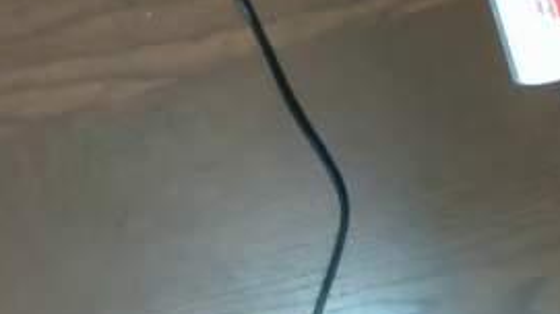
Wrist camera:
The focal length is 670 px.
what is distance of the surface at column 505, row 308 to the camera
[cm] 40.7 centimeters
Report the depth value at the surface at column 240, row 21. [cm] 41.9 centimeters
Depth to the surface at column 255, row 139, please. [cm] 42.5 centimeters
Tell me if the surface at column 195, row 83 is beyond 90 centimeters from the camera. no
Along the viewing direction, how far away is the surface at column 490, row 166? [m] 0.400 meters
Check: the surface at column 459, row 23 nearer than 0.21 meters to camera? no
